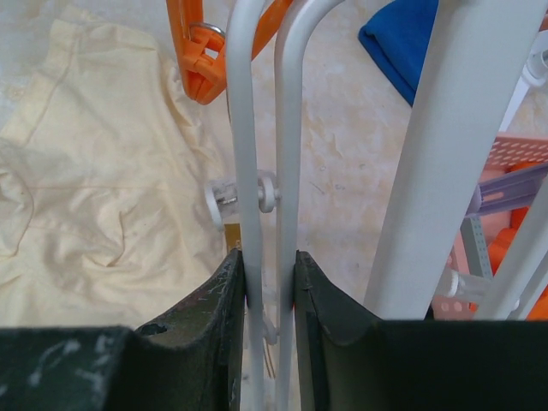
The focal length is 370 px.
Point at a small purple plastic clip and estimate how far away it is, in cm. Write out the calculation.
Position in the image: (504, 193)
Edge pixels: (505, 175), (514, 209)
Apparent size = sqrt((514 - 505)**2 + (209 - 175)**2) = 35 px
Real size ~ 1.5 cm
Distance = focal length * real size / apparent size = 370 * 1.5 / 35 = 15.9 cm
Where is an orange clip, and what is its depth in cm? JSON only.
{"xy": [197, 36], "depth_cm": 11.2}
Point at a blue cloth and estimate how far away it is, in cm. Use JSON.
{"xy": [394, 36], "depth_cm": 41.8}
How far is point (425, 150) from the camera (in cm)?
10.7
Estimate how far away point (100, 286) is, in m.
0.269
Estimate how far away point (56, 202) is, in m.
0.260
